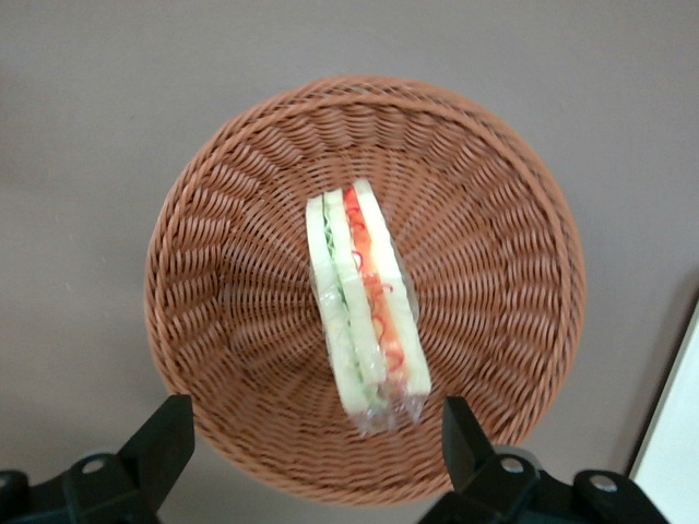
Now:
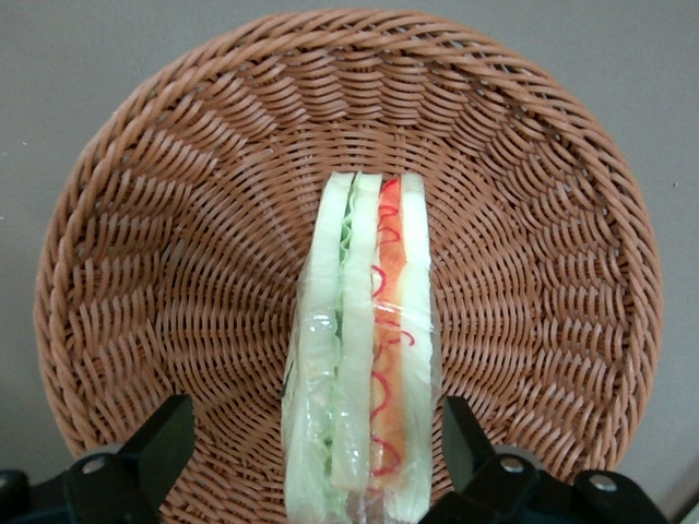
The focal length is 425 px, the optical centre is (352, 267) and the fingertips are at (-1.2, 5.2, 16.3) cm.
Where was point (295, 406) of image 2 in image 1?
[331, 349]
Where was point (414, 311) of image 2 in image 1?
[387, 270]
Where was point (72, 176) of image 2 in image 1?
[147, 266]
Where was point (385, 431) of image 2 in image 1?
[388, 346]
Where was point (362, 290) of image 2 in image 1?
[350, 269]
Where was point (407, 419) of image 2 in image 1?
[400, 334]
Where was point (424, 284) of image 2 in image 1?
[389, 251]
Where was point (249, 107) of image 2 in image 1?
[237, 179]
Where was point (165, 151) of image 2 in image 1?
[195, 229]
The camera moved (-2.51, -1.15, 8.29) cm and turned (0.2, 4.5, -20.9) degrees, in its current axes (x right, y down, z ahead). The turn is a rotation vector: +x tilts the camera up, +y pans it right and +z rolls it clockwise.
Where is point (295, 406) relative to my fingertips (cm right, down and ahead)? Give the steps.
Same point in image 1: (331, 349)
Lens distortion: small
Corrected for the turn = (331, 349) rotated by (-0.2, -4.5, 20.9) degrees = (270, 332)
Disparity in y = 332 − 406 = -74 px
Pixels from centre = 332 − 267 = 65 px
Depth = (focal length × move down − pixels from centre × move ahead) / disparity = (425 × (-1.15) − 65 × 8.29) / (-74) = (-488.75 − 538.85) / (-74) = -1027.6 / (-74) = 13.9 cm
Right of the camera = (x − centre x) × depth / focal length = (295 − 352) × 13.9 / 425 = -1.9 cm
Down from the camera = (y − centre y) × depth / focal length = (406 − 267) × 13.9 / 425 = 4.5 cm
Offset = (right, down, depth) − fingertips = (-1.9, 4.5, 13.9) − (-1.2, 5.2, 16.3) = (-0.7, -0.7, -2.4) cm
Between the fingers? maybe
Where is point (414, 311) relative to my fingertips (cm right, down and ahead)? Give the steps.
Same point in image 1: (387, 270)
Lens distortion: small
Corrected for the turn = (387, 270) rotated by (-0.2, -4.5, 20.9) degrees = (351, 278)
Disparity in x = 351 − 414 = -63 px
Pixels from centre = 351 − 352 = -1 px
Depth = (focal length × move right − pixels from centre × move ahead) / disparity = (425 × (-2.51) − (-1) × 8.29) / (-63) = (-1066.75 − (-8.29)) / (-63) = -1058.46 / (-63) = 16.8 cm
Right of the camera = (x − centre x) × depth / focal length = (414 − 352) × 16.8 / 425 = 2.5 cm
Down from the camera = (y − centre y) × depth / focal length = (311 − 267) × 16.8 / 425 = 1.7 cm
Offset = (right, down, depth) − fingertips = (2.5, 1.7, 16.8) − (-1.2, 5.2, 16.3) = (3.7, -3.5, 0.5) cm
Between the fingers? no
